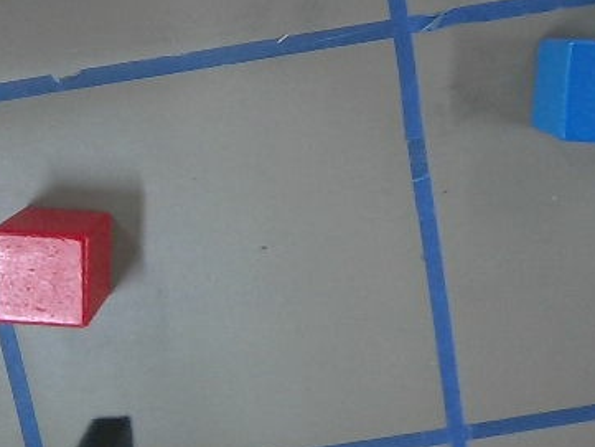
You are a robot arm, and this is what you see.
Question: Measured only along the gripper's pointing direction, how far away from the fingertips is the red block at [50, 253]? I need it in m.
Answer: It's 0.216 m.

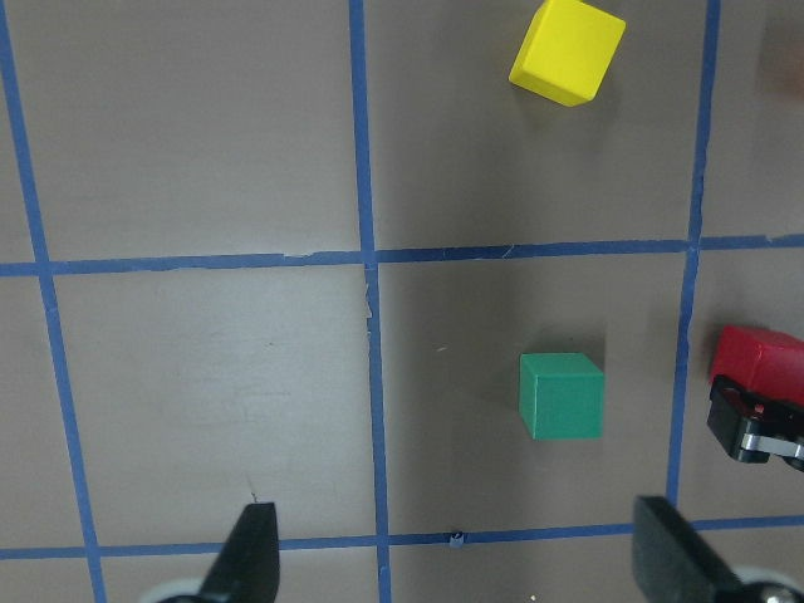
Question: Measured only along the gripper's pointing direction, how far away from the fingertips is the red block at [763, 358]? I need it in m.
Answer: It's 0.241 m.

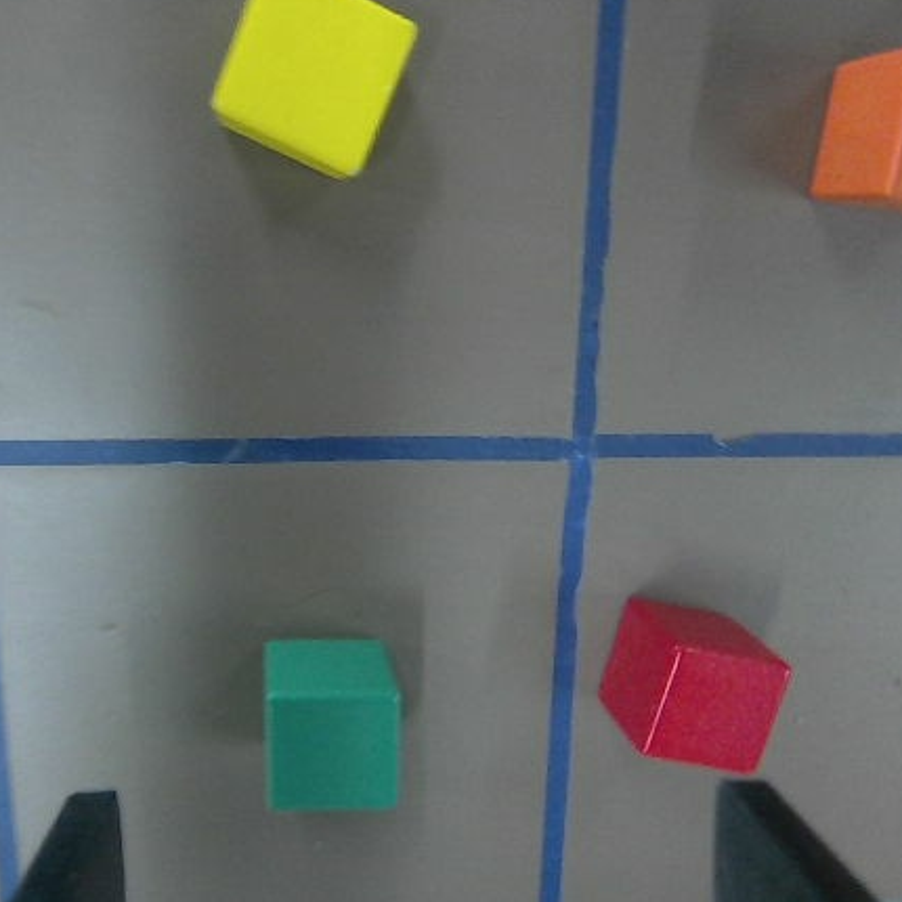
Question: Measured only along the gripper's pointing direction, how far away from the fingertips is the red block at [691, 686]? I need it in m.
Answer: It's 0.201 m.

